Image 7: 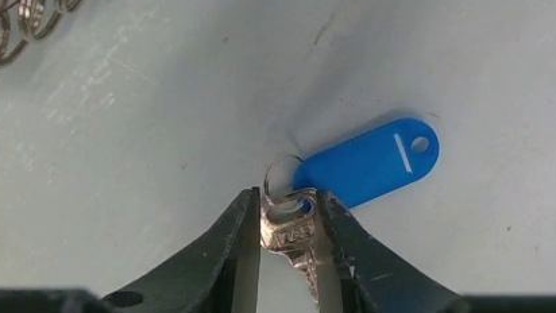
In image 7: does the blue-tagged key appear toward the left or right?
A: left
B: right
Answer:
B
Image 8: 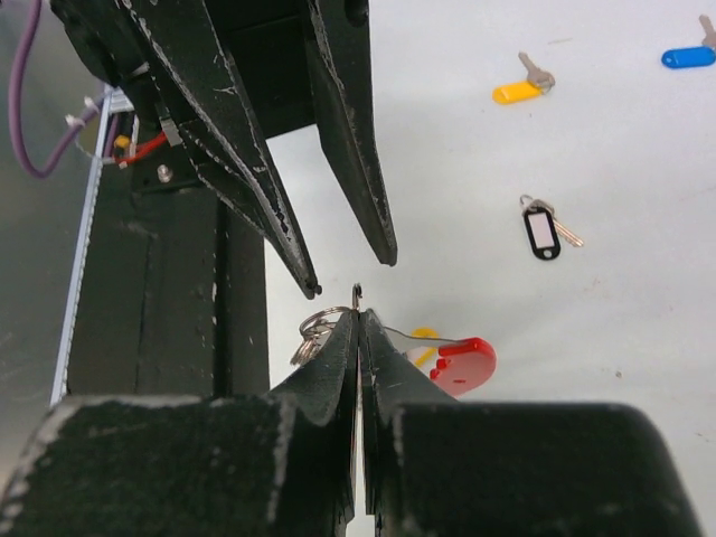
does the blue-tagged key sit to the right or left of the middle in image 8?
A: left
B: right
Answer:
B
